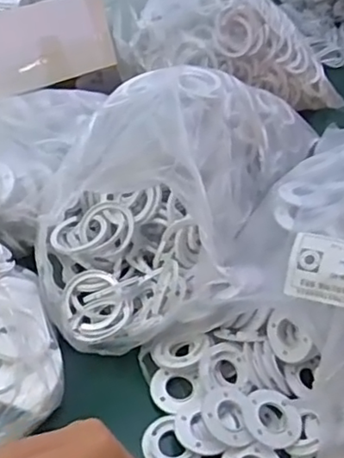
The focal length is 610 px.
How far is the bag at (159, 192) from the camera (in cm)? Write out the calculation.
Edges: (234, 77), (71, 347)
Real size ≈ 28.9 cm
Apparent size = √((234 - 71)² + (347 - 77)²) = 315 px
Depth = focal length · real size / apparent size = 610 · 28.9 / 315 = 56.0 cm
